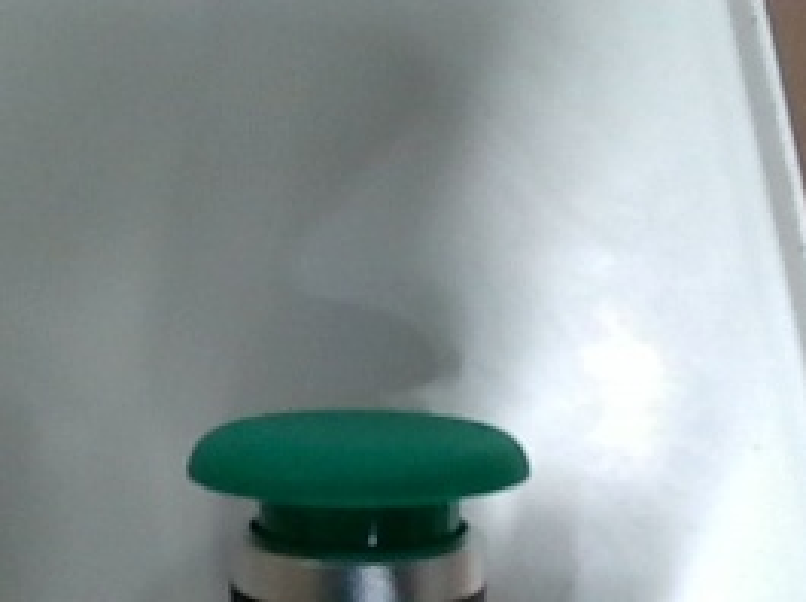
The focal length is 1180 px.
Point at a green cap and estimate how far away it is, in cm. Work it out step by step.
Pixel: (354, 484)
Opposite edges: (202, 484), (515, 484)
Size in the image = 515 - 202 = 313 px
Physical size ≈ 3.7 cm
Depth = focal length * physical size / size in the image = 1180 * 3.7 / 313 = 13.9 cm
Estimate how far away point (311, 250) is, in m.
0.21
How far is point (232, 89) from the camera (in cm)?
20.6
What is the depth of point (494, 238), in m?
0.21
